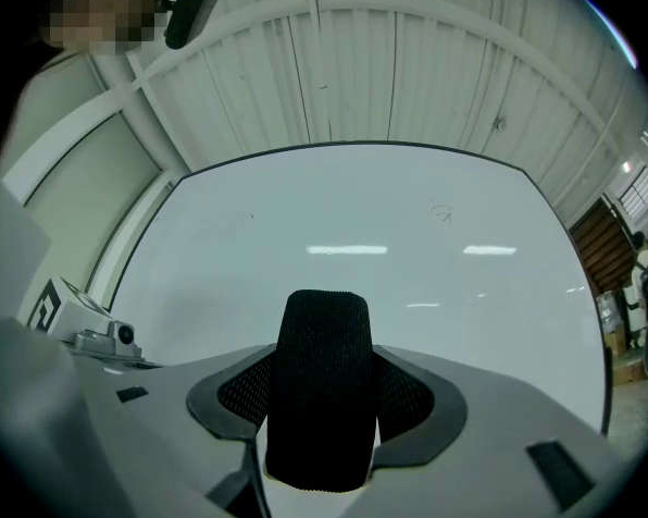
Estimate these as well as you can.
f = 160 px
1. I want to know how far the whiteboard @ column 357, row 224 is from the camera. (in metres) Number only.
0.237
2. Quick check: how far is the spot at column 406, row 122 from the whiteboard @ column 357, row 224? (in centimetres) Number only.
153.5
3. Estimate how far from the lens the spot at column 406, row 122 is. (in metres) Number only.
1.076
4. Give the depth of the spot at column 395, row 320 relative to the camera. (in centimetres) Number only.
16.8
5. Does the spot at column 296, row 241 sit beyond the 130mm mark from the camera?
yes
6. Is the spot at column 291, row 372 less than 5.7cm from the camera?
no
